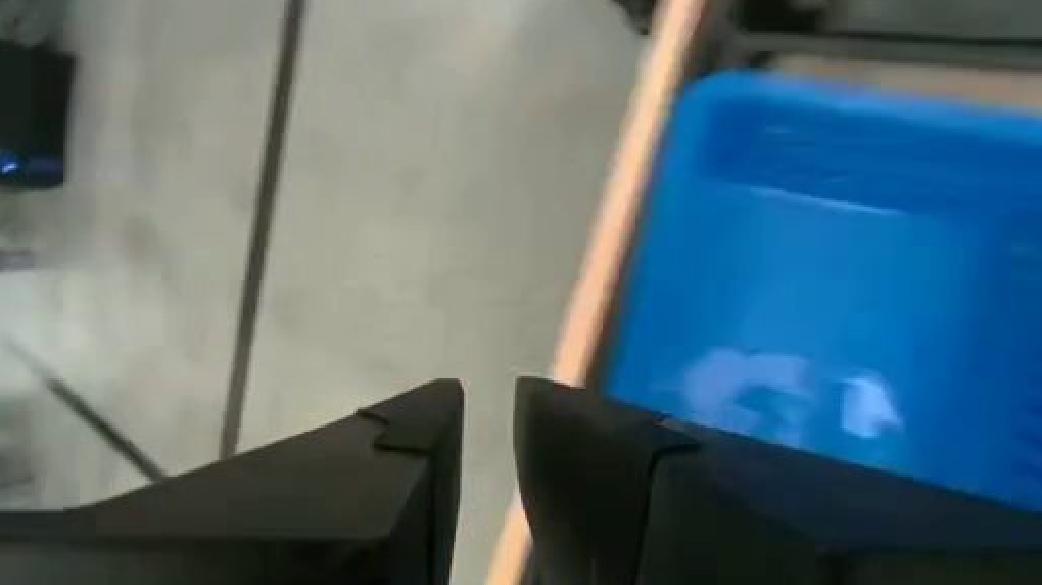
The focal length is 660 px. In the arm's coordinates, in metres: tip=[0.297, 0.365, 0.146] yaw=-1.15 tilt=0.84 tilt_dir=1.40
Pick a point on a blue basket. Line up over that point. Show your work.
Blue basket: at (846, 320)
Spot straight below the gripper: (748, 379)
Offset right in the picture ≈ 0.027 m
Offset up in the picture ≈ 0.017 m
Picture right, in the arm's axes = (cos(yaw), sin(yaw)) = (cos(-1.15), sin(-1.15)) = (0.408, -0.913)
Picture up, in the arm's axes = (-sin(yaw), cos(yaw)) = (0.913, 0.408)
Move = offset right × picture right + offset up × picture up = 0.027 × (0.408, -0.913) + 0.017 × (0.913, 0.408) = (0.027, -0.018) m
New position = tip + move = (0.297, 0.365) + (0.027, -0.018) = (0.324, 0.347) m
Distance to move = √(0.027² + (-0.018)²) = 0.032 m
Lined up to begin with (within 0.02 m)? 0.032 ≥ 0.02, so no
